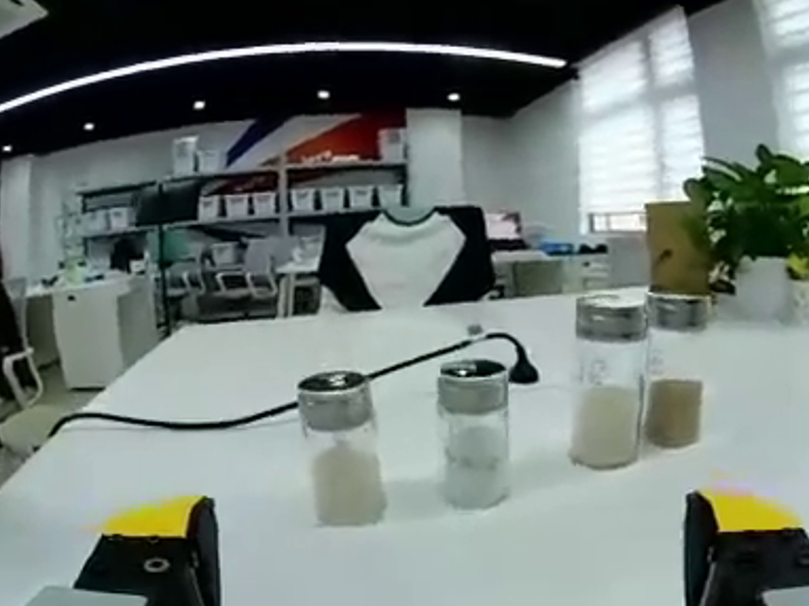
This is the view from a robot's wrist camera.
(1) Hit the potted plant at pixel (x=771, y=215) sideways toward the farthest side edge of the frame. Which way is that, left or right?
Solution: Left.
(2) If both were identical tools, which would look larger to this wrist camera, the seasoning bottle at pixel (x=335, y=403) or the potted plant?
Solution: The seasoning bottle.
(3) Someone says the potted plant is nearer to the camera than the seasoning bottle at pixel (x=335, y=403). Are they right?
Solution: No.
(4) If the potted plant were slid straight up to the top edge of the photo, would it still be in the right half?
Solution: Yes.
